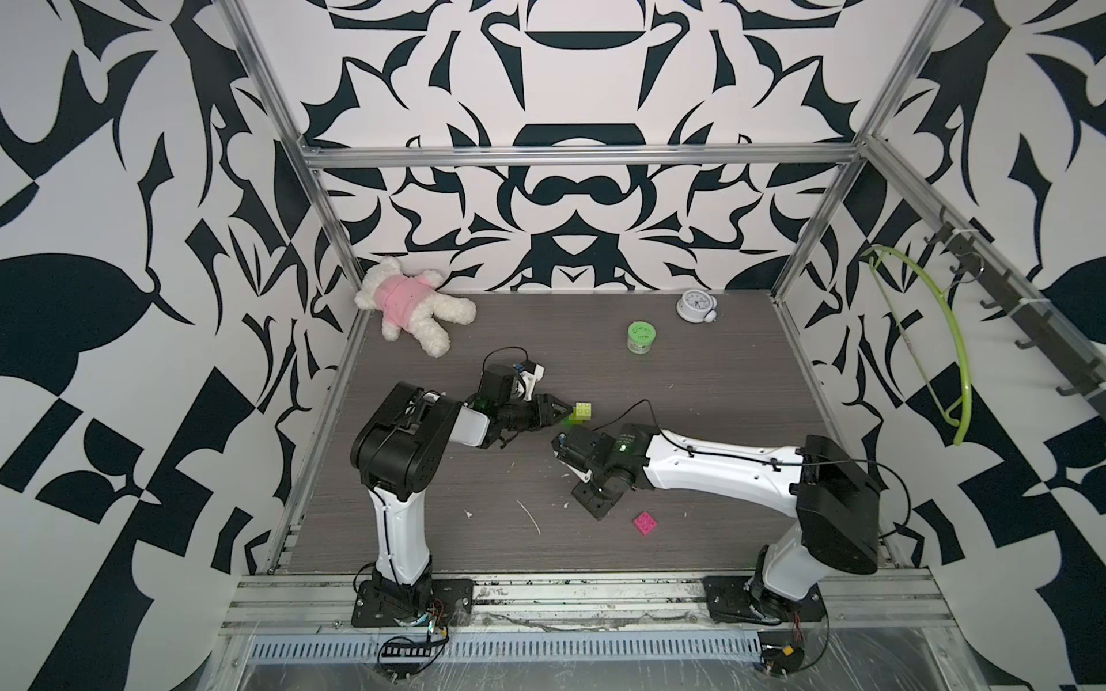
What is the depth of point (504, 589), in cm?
76.9
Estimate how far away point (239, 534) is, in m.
0.778
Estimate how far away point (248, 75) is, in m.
0.809
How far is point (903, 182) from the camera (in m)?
0.806
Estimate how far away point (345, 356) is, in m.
1.158
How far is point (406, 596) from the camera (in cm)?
63.8
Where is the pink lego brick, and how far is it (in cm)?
(644, 523), 82.1 cm
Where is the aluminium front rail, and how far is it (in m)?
(258, 604), 0.765 m
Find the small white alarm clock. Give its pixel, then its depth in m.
(697, 306), 1.156 m
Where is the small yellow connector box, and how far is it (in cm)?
(779, 651), 71.6 cm
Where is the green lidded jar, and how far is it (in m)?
(641, 334), 1.080 m
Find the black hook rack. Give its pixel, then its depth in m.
(961, 243), 0.695 m
